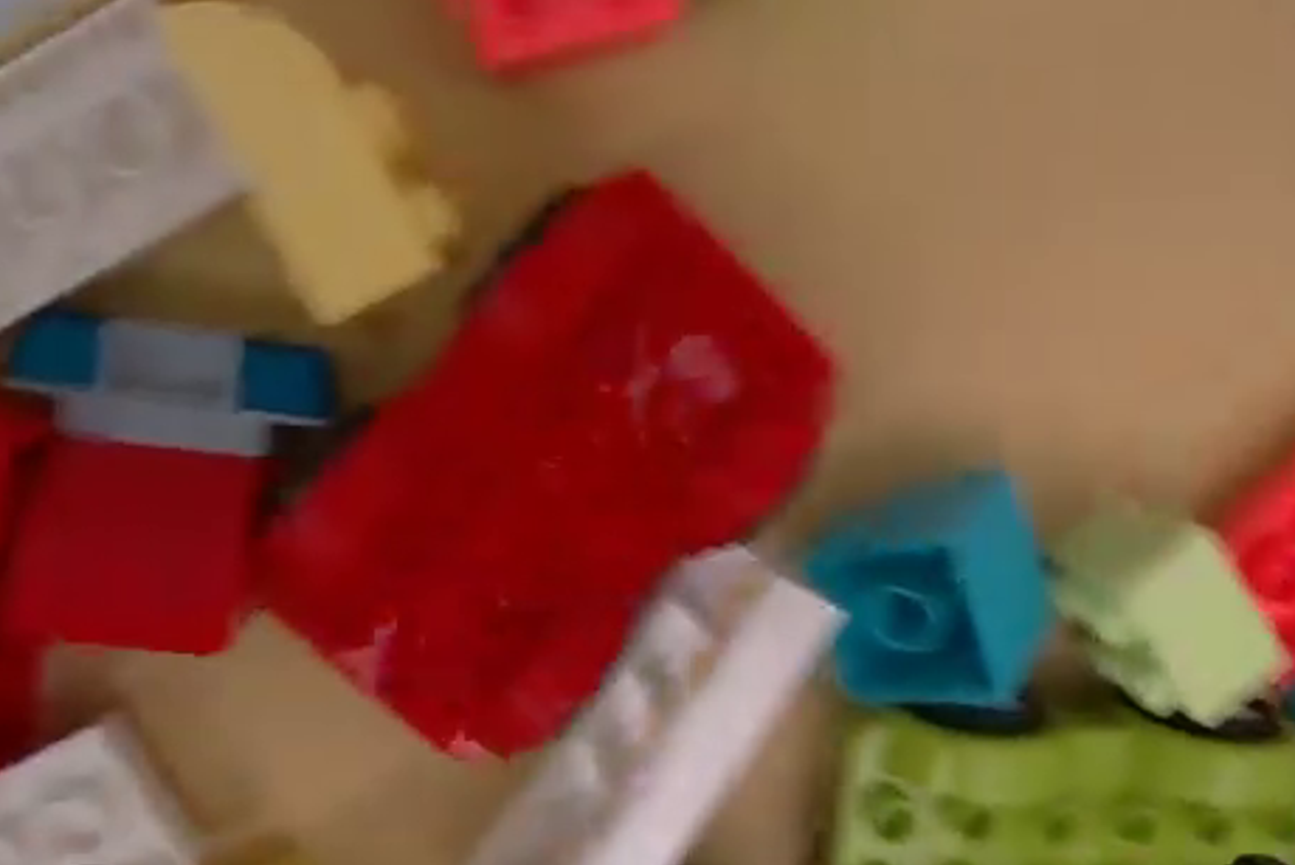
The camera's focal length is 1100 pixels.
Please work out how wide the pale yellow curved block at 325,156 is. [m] 0.025
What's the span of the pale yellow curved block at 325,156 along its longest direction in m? 0.046
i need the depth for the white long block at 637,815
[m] 0.186
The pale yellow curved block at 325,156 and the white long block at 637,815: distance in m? 0.116
